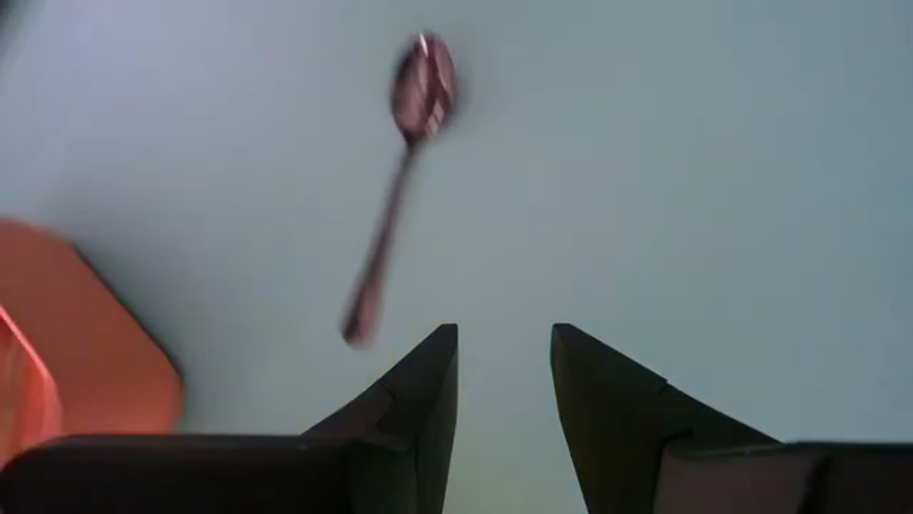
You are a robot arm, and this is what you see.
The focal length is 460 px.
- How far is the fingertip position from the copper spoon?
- 17.4 cm.
